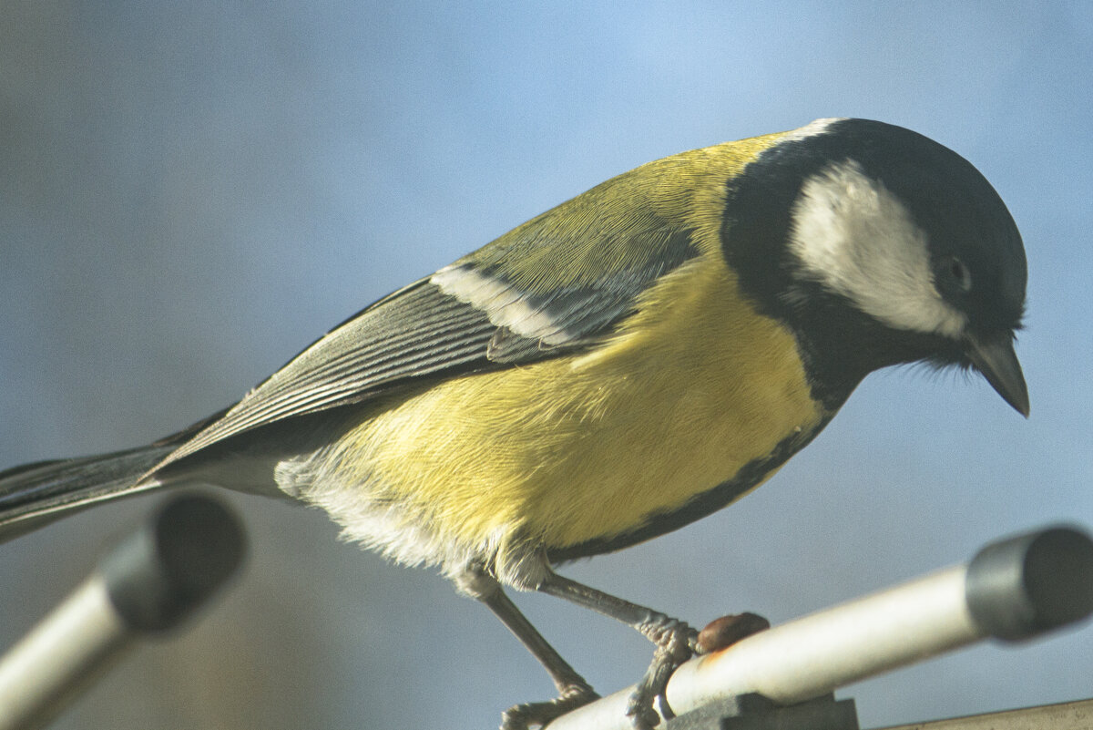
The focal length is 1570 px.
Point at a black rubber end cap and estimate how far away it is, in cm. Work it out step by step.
Pixel: (174, 561)
Edge pixels: (118, 612), (229, 510)
Size in the image = √((229 - 118)² + (612 - 510)²) = 151 px
Real size ≈ 1.8 cm
Depth = focal length × real size / size in the image = 1570 × 1.8 / 151 = 18.7 cm
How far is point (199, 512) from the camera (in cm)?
18.8
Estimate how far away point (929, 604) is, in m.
0.211
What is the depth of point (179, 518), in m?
0.187
